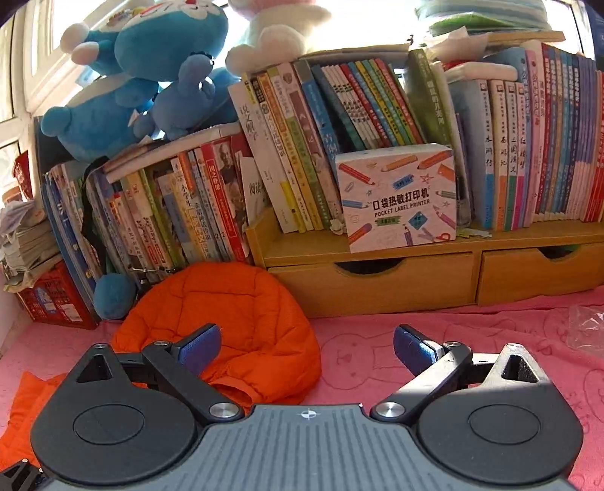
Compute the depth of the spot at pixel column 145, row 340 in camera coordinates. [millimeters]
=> 281 millimeters
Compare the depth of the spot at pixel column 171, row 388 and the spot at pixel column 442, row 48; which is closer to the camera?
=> the spot at pixel column 171, row 388
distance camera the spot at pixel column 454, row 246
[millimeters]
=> 262 millimeters
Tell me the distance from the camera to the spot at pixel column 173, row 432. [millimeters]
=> 45 millimeters
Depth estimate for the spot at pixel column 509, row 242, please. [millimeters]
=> 247 millimeters
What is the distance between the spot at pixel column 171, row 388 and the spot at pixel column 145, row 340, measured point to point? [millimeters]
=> 272 millimeters
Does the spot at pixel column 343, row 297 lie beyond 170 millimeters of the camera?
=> yes
